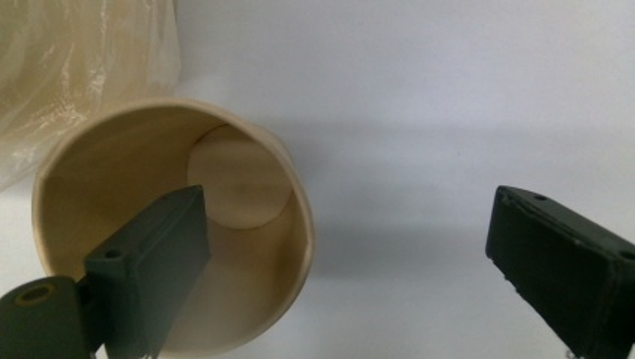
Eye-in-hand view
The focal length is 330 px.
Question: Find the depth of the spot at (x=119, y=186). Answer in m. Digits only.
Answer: 0.111

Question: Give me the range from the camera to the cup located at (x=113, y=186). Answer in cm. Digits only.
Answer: 11.1

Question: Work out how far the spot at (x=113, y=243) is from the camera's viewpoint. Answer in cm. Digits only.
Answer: 6.5

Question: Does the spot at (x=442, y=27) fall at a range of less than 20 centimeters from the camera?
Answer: Yes

